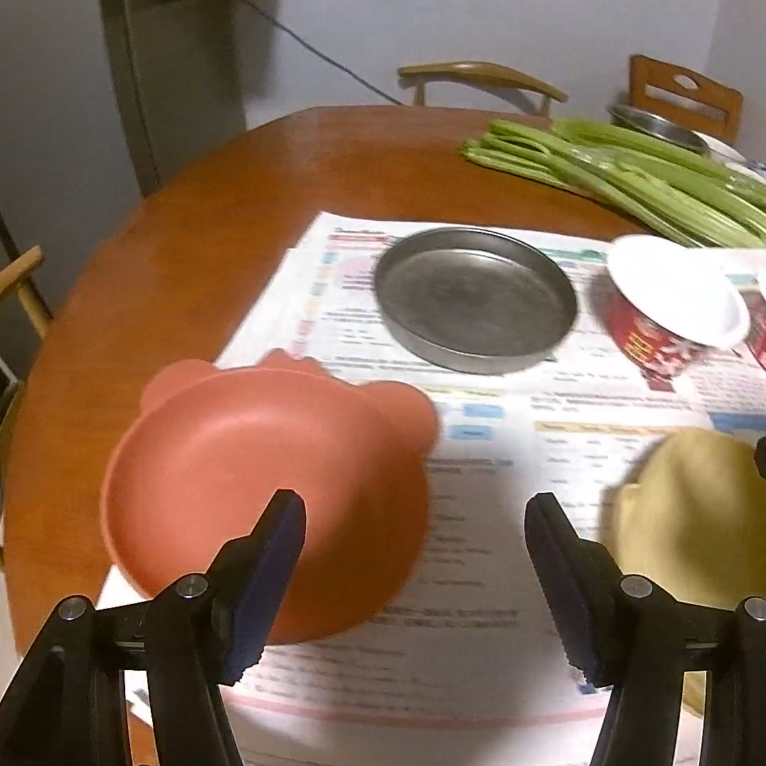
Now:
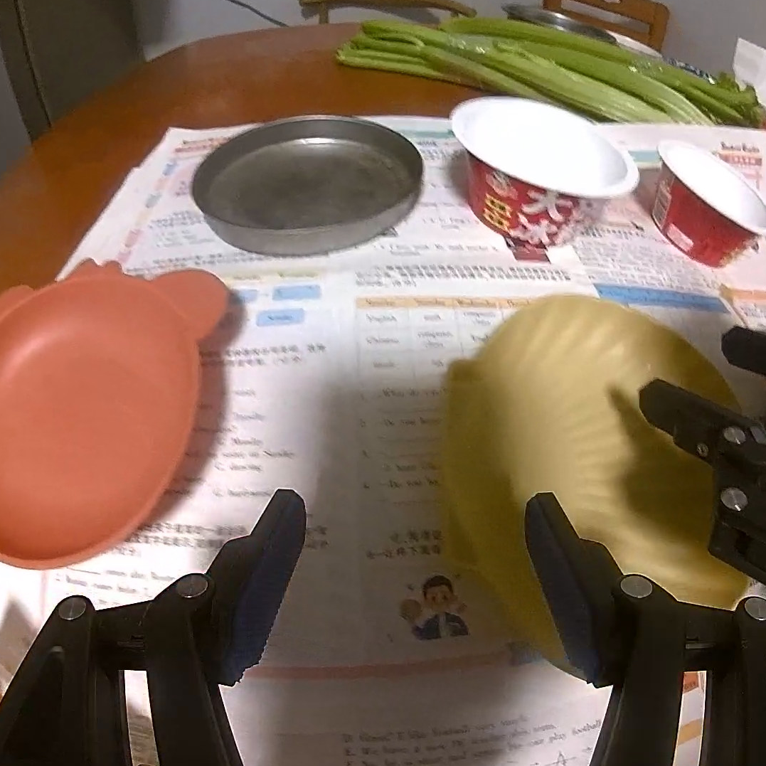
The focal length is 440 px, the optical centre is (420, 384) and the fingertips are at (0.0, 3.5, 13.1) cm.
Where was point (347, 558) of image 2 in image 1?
[531, 634]
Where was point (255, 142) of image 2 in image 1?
[418, 246]
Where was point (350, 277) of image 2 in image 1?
[526, 400]
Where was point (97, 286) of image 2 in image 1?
[295, 381]
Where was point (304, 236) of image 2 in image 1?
[484, 357]
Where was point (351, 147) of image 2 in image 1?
[505, 264]
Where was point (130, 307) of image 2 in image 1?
[334, 407]
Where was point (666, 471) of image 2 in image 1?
out of view
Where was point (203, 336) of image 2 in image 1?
[419, 449]
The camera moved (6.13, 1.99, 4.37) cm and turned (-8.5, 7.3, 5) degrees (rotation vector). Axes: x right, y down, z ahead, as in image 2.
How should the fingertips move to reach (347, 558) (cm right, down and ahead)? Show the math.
Same point in image 1: (531, 634)
Lens distortion: too large to triangulate
Depth ≈ 14.3 cm
Right of the camera ≈ -2.5 cm
Down from the camera ≈ 6.1 cm
Offset = (right, down, depth) − fingertips = (-2.5, 6.1, 14.3) − (0.0, 3.5, 13.1) = (-2.5, 2.6, 1.2) cm
Between the fingers? no
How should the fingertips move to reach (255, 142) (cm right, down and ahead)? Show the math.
Same point in image 1: (418, 246)
Lens distortion: too large to triangulate
Depth ≈ 25.6 cm
Right of the camera ≈ -11.4 cm
Down from the camera ≈ -16.8 cm
Offset = (right, down, depth) − fingertips = (-11.4, -16.8, 25.6) − (0.0, 3.5, 13.1) = (-11.4, -20.3, 12.5) cm
Between the fingers? no
